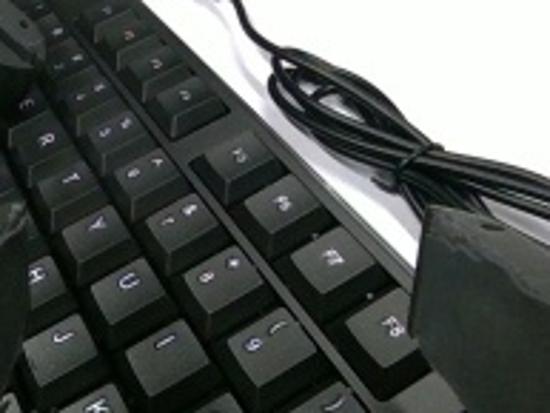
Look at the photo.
Tell me the distance from the viewpoint to pixel (200, 348). I need it in inches. No need to be exact. Format: JSON -> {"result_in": 5}
Give me the direct distance from pixel (200, 348) to pixel (106, 212). I need it in inches. No need to be exact. Format: JSON -> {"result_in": 2}
Find the depth of pixel (86, 303). I need it in inches. No need to be exact. Format: JSON -> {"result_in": 6}
Say whether pixel (106, 212) is located less than 7.7 inches from the camera that shot this. Format: JSON -> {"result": true}
Could you figure out which of pixel (246, 138) and pixel (334, 89) is farther away? Format: JSON -> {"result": "pixel (334, 89)"}
whats closer to the camera pixel (198, 266) or pixel (517, 160)
Format: JSON -> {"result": "pixel (198, 266)"}
how far between pixel (517, 160) and pixel (334, 89)
I need it in inches. No need to be exact. Format: JSON -> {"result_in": 2}
